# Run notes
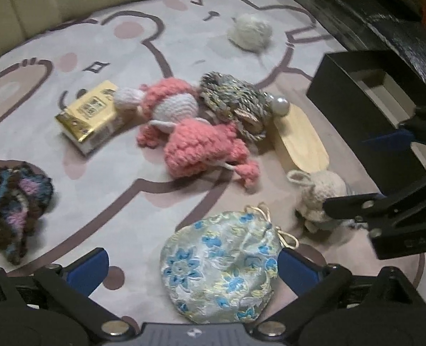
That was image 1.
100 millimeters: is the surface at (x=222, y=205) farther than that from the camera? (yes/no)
yes
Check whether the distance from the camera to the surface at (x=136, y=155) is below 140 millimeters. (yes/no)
no
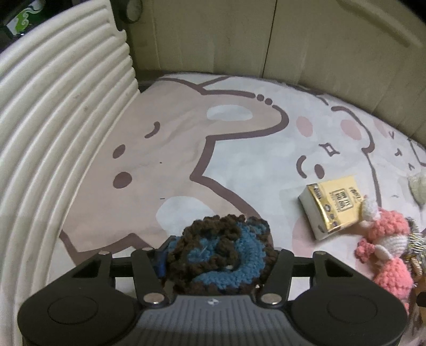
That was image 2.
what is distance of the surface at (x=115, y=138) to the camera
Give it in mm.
240 millimeters
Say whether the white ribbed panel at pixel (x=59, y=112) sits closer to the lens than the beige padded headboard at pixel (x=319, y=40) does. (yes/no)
yes
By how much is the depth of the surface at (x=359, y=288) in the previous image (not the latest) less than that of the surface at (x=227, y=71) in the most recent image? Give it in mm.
232 millimeters
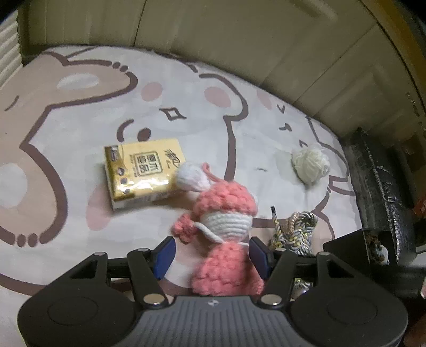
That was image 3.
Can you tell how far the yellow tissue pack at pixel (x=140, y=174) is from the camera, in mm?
154 millimeters
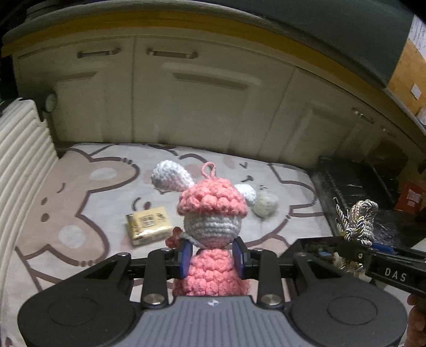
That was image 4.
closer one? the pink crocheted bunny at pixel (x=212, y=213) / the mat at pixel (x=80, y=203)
the pink crocheted bunny
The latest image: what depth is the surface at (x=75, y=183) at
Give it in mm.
364 millimeters
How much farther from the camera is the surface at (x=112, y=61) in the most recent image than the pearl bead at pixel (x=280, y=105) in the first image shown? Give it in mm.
64 millimeters
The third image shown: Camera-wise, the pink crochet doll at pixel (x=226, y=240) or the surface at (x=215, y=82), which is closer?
the pink crochet doll at pixel (x=226, y=240)
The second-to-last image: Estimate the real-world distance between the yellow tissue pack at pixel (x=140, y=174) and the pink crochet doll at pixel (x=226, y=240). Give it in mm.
88 millimeters
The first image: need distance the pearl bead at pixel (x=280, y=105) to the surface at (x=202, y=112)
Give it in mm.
75 millimeters
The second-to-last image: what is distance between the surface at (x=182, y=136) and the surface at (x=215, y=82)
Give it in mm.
142 millimeters
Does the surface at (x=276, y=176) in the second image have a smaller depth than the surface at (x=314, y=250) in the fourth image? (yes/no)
yes
